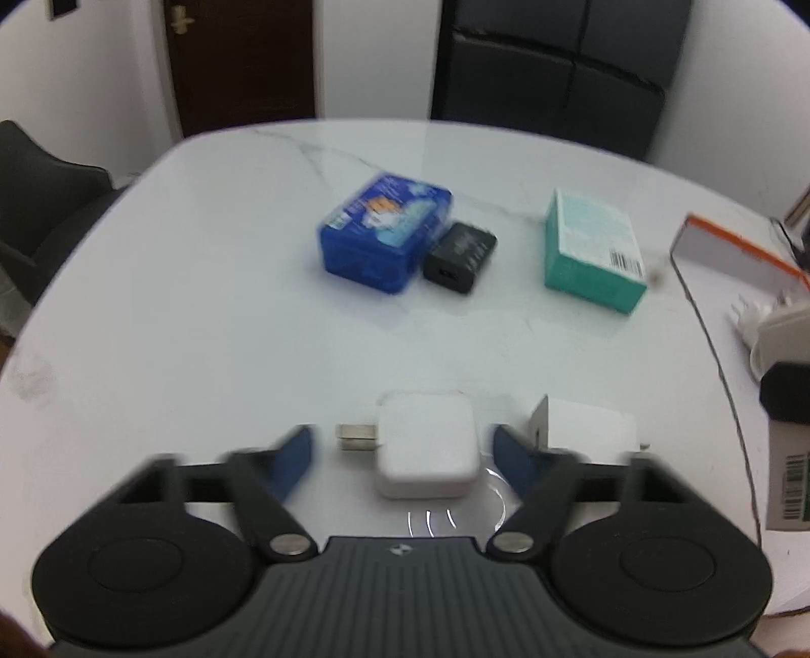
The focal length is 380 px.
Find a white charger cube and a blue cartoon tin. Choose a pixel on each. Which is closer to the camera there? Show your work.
White charger cube: at (597, 433), depth ≈ 15.0 cm
Blue cartoon tin: at (375, 241), depth ≈ 20.8 cm
Comparison: 15.0 < 20.8
Closer: white charger cube
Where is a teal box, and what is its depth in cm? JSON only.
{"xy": [592, 247], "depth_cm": 22.9}
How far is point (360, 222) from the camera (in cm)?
21.8
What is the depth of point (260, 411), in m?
0.17
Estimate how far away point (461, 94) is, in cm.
100.1
